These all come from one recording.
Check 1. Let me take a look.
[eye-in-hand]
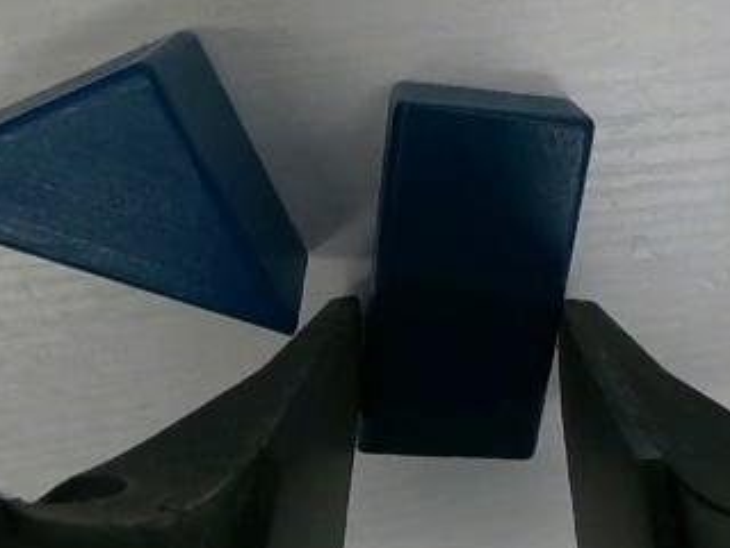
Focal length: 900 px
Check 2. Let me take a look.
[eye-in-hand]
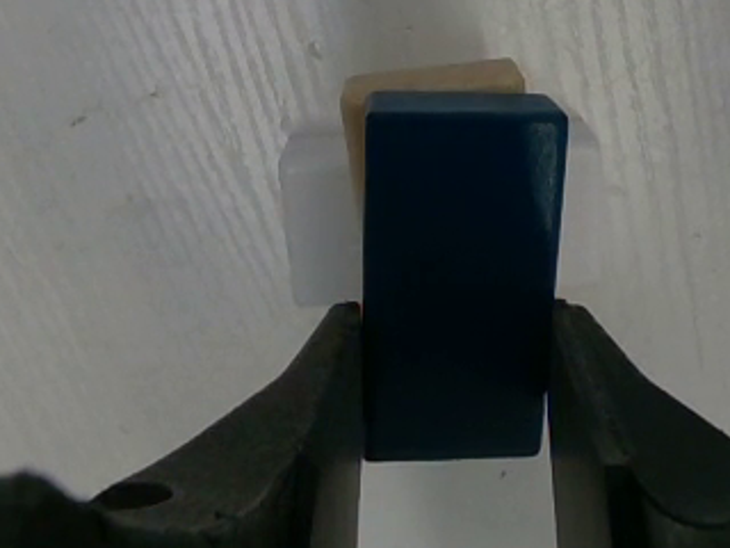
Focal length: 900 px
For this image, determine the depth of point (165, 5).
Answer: 16cm
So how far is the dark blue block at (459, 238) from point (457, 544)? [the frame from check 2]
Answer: 11cm
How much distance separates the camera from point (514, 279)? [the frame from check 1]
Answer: 13cm
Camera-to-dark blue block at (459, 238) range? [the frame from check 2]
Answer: 13cm
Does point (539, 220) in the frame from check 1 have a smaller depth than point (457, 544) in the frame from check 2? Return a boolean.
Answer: True
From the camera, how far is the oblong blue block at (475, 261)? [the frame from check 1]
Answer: 13cm
